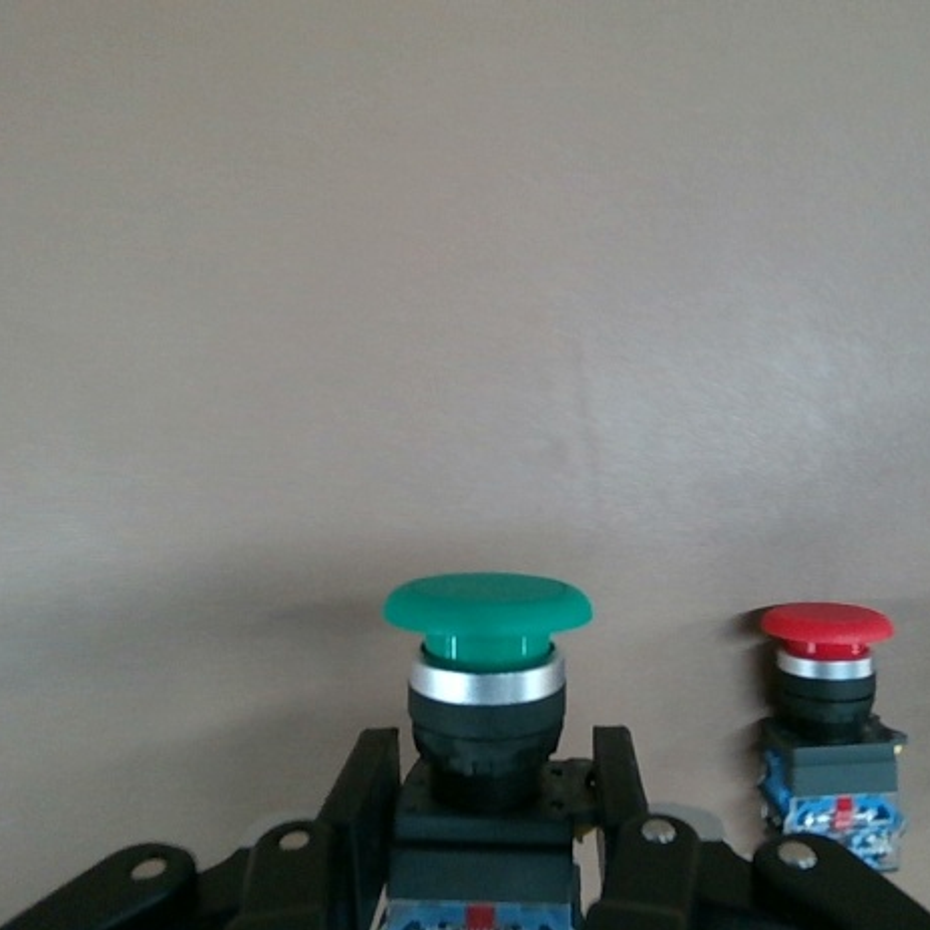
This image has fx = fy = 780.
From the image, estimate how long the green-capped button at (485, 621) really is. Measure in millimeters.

around 34 mm

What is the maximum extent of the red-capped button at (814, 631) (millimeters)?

It measures roughly 37 mm.

